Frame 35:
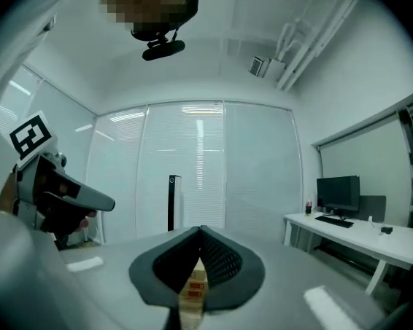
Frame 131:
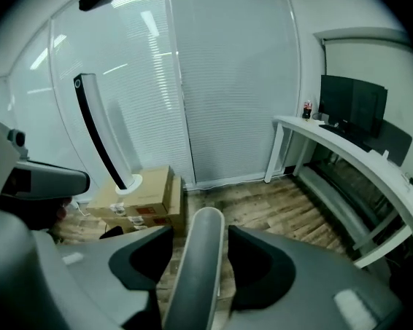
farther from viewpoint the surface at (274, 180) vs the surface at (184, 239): The surface at (274, 180).
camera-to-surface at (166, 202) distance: 0.70 metres.
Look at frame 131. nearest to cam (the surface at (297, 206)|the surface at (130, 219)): The surface at (130, 219).
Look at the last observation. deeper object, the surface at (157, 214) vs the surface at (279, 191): The surface at (279, 191).
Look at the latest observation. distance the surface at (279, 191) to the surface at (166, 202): 1.19 metres.
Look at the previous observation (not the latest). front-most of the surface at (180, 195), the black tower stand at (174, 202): The black tower stand at (174, 202).
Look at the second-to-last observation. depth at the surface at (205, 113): 1.51 metres.
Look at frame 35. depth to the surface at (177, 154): 1.40 metres.
